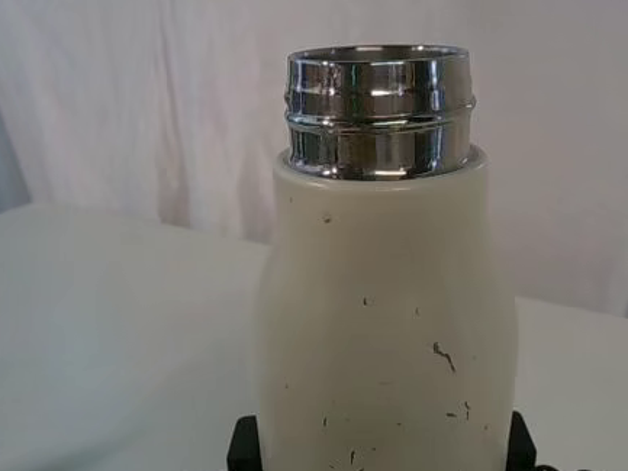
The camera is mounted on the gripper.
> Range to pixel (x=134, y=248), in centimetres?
Roughly 61.7 centimetres from the viewpoint.
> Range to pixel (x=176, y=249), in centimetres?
Roughly 61.1 centimetres from the viewpoint.
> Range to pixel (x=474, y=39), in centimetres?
Roughly 47.6 centimetres from the viewpoint.
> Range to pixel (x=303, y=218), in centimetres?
Roughly 12.0 centimetres from the viewpoint.
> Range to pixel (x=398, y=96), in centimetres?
Roughly 11.0 centimetres from the viewpoint.
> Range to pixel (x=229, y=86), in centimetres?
Roughly 63.9 centimetres from the viewpoint.
